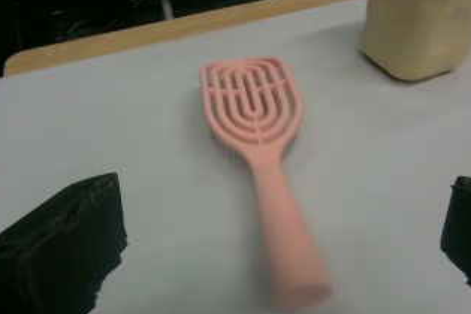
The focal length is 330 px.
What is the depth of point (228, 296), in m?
0.184
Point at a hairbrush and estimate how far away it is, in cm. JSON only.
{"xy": [253, 109], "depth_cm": 24.7}
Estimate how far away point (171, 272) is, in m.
0.195
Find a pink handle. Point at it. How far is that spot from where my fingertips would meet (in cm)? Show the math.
Where the fingertips would meet: pixel (280, 196), depth ~ 11.4 cm
Pink handle: pixel (302, 283), depth ~ 15.3 cm
Forward = object depth - fingertip depth = 15.3 - 11.4 = 3.9 cm
Right of the fingertips ~ 1.4 cm
Down from the fingertips ~ 4.4 cm
Distance = sqrt(forward**2 + right**2 + down**2) = sqrt(3.9**2 + 1.4**2 + 4.4**2) = 6.0 cm
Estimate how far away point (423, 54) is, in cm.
27.8
